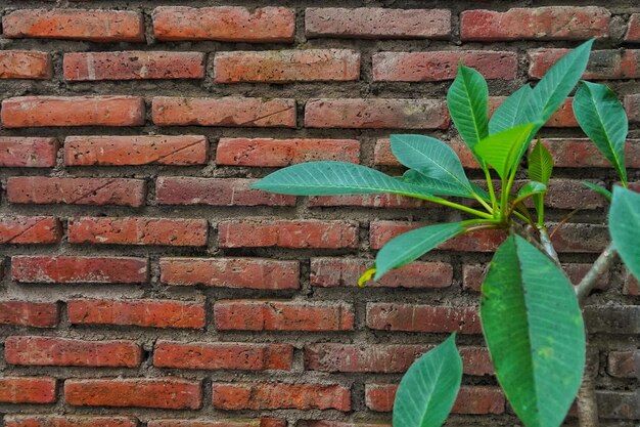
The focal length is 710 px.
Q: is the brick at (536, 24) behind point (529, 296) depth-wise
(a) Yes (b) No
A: (a) Yes
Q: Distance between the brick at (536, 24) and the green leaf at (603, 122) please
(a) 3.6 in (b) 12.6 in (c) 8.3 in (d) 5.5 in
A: (c) 8.3 in
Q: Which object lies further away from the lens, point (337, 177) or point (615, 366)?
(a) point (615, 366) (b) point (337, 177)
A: (a) point (615, 366)
